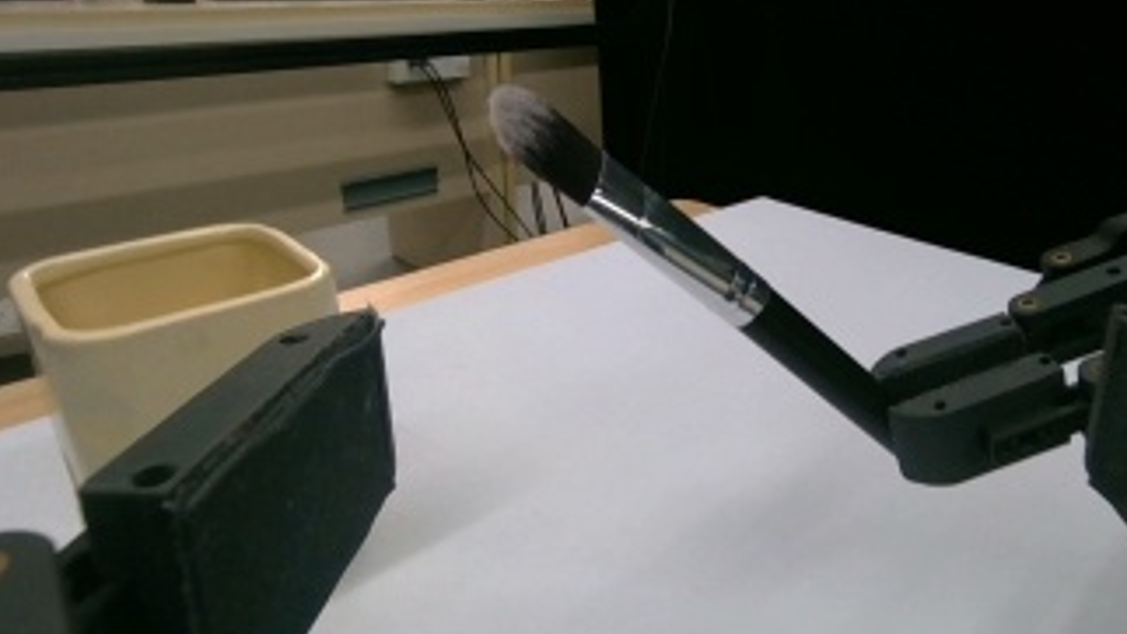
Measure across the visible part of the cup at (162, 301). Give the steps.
Real size ≈ 9.2 cm
Edges: (48, 378), (272, 228)
Apparent size = √((272 - 48)² + (378 - 228)²) = 270 px
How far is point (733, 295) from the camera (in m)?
0.156
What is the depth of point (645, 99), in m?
1.597
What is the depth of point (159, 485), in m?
0.060
